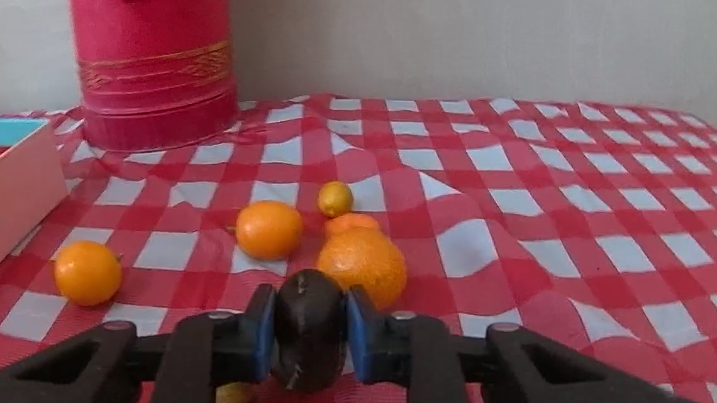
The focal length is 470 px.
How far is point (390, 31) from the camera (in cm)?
48.1
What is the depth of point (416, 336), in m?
0.09
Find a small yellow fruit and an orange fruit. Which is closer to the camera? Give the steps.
Small yellow fruit: pixel (334, 198), depth ≈ 27.7 cm
Orange fruit: pixel (366, 258), depth ≈ 19.6 cm
Comparison: 19.6 < 27.7
Closer: orange fruit
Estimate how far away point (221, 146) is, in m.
0.38
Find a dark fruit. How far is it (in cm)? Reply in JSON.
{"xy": [310, 320], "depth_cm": 11.8}
